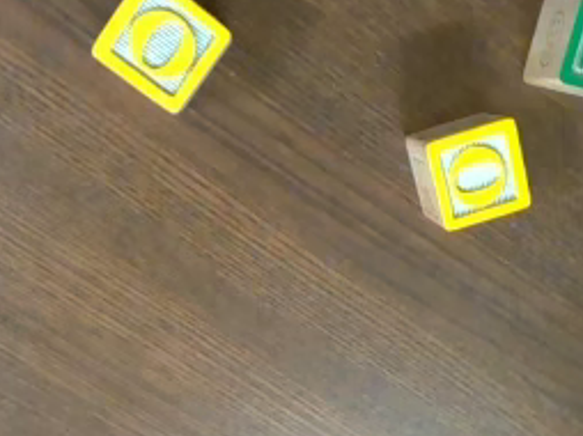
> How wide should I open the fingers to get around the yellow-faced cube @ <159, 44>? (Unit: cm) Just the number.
3.1
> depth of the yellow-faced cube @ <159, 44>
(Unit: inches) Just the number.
8.6
